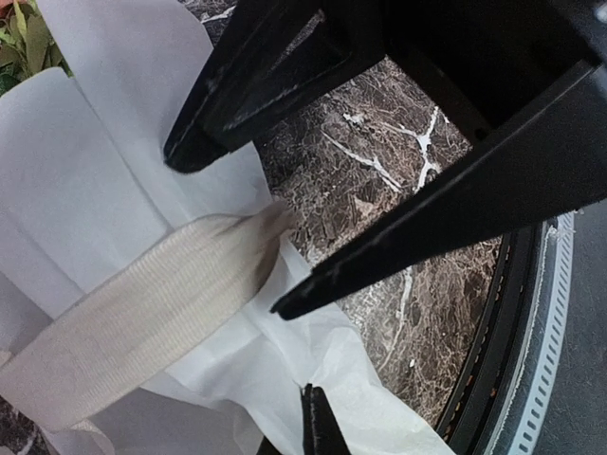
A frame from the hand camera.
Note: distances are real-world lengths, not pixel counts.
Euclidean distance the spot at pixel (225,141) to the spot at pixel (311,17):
4 centimeters
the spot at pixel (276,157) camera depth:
21 centimeters
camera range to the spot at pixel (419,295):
20 centimeters
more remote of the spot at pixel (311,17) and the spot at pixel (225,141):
the spot at pixel (225,141)
